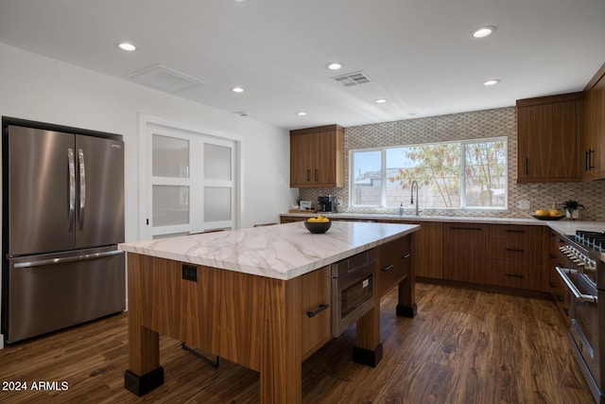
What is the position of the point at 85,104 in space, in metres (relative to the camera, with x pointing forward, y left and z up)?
(3.19, 2.13, 0.96)

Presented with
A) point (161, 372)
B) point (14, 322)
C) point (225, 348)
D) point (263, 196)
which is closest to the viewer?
point (225, 348)

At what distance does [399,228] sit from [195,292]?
1999 mm

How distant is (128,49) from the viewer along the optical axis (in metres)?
2.75

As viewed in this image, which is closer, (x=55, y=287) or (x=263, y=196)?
(x=55, y=287)

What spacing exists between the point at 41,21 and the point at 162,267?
2027 millimetres

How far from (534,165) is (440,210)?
1387mm

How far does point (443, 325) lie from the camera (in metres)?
3.00

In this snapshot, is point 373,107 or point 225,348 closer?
point 225,348

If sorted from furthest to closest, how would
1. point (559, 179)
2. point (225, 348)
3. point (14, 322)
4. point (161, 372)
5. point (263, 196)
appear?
1. point (263, 196)
2. point (559, 179)
3. point (14, 322)
4. point (161, 372)
5. point (225, 348)

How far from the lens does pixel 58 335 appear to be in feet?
9.36

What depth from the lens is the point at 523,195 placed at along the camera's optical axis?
4441 millimetres

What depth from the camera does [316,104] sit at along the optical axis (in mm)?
4379

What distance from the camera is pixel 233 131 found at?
4.88 m

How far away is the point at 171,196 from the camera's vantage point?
13.4 feet

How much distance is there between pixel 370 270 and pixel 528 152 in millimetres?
3253

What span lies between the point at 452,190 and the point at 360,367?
3.58 m

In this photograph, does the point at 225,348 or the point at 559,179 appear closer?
the point at 225,348

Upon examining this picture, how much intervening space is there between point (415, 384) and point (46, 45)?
381 cm

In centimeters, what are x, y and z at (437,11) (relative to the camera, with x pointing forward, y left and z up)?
(219, -91, 129)

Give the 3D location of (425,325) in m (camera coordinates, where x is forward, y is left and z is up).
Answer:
(3.01, -1.15, -1.15)

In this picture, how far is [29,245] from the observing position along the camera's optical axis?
2.72 metres

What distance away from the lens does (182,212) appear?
4254 mm
